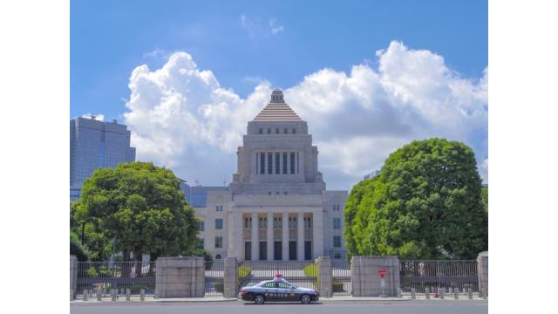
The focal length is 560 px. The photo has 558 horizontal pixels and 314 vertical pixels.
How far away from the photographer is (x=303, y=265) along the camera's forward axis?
5388 centimetres

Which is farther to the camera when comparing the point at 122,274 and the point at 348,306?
the point at 122,274

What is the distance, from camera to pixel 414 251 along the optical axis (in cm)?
3378

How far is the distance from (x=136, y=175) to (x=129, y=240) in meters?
5.16

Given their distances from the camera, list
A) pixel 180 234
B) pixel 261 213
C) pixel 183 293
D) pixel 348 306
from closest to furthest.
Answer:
pixel 348 306 < pixel 183 293 < pixel 180 234 < pixel 261 213

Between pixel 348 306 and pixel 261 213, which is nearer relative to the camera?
pixel 348 306

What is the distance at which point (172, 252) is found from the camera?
40781mm

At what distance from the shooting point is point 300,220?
251ft

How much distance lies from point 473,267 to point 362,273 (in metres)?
6.66

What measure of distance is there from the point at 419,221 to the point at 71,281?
20852 millimetres

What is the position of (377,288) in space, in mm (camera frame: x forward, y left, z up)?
(29969, -5328, -7064)

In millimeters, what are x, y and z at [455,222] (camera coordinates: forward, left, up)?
(34656, -10992, -4098)

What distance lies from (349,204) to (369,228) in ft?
57.1

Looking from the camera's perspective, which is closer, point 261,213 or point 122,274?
point 122,274

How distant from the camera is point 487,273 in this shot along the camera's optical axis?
30.0 metres

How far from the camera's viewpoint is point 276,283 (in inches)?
1078

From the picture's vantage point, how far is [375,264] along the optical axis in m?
30.1

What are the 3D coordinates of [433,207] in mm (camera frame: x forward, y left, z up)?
(35000, -9730, -3152)

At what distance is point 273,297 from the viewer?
27.1 metres

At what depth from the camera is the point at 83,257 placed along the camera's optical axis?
4197cm

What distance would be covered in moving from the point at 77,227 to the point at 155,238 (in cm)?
1147

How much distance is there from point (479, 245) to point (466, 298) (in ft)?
19.9

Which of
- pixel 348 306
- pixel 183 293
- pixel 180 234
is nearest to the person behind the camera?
pixel 348 306
